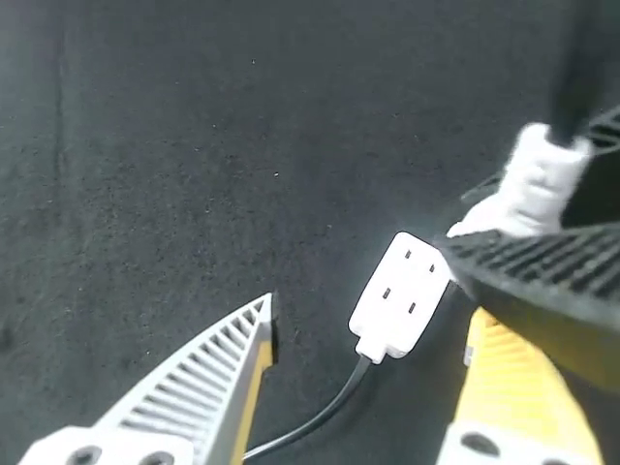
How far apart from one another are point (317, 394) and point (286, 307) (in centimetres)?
4.2

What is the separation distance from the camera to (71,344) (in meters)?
0.209

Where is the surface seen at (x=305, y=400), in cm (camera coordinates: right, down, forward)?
(0.3, 7.6, 19.3)

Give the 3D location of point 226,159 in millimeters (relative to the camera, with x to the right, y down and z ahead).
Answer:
(-42, -38, 254)

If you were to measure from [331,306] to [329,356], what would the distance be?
0.024 metres

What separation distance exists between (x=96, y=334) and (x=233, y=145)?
12.4cm

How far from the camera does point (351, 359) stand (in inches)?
7.87

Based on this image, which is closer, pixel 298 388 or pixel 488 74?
pixel 298 388

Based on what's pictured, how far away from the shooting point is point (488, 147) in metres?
0.250

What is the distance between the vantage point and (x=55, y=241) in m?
0.234

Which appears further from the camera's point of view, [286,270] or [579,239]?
[286,270]

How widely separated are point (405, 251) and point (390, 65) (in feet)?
0.461

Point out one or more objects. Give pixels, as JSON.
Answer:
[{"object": "white plug", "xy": [538, 178]}]

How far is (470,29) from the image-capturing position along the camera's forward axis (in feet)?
0.958

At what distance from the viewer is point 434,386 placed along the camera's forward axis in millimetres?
193

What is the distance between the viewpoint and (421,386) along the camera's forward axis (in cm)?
19.4

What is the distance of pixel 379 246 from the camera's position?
225mm

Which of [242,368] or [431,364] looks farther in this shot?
[431,364]
